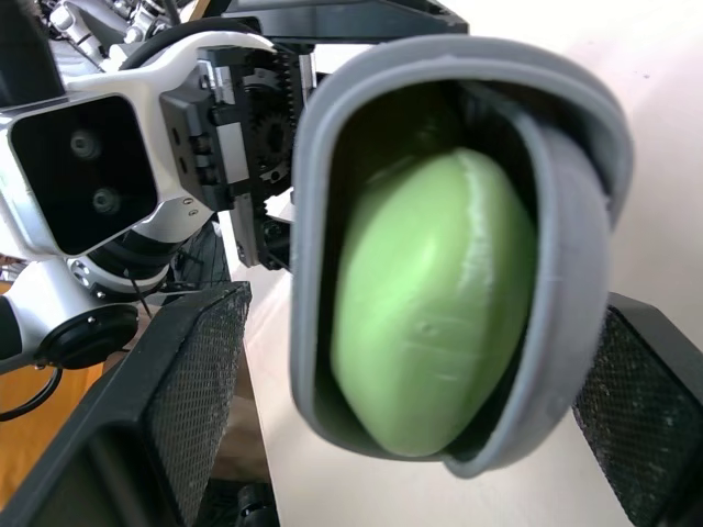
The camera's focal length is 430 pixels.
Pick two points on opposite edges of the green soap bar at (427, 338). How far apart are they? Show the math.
True span ≈ 4.4 cm
Opposite edges: (413, 455), (451, 152)
Span in the image = sqrt((451 - 413)^2 + (455 - 152)^2) = 305 px
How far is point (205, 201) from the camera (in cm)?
14.0
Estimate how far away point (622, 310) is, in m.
0.071
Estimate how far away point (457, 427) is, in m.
0.060
